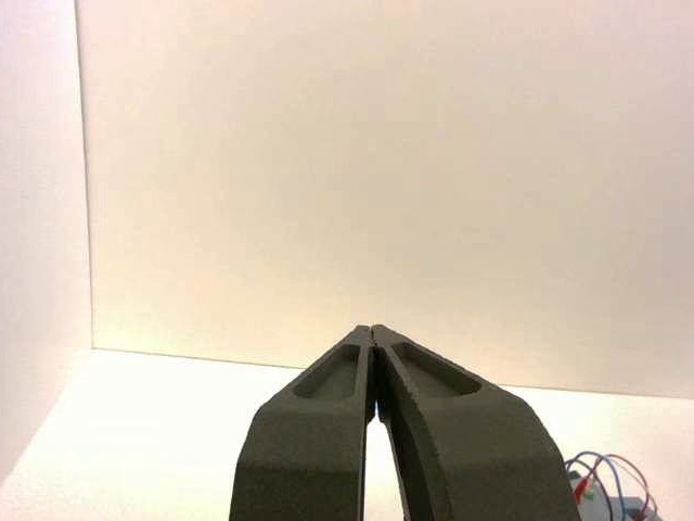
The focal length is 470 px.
lens-to-spot at [118, 345] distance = 28.8 inches
Distance (the spot at [222, 88], the spot at [377, 434]) = 20.0 inches
sensor-to-spot at [55, 30] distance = 19.8 inches
viewer distance to the spot at [222, 88] = 23.0 inches
closer one (the spot at [512, 490], the spot at [216, 103]) = the spot at [512, 490]
the spot at [592, 72] distance from viewpoint = 24.2 inches
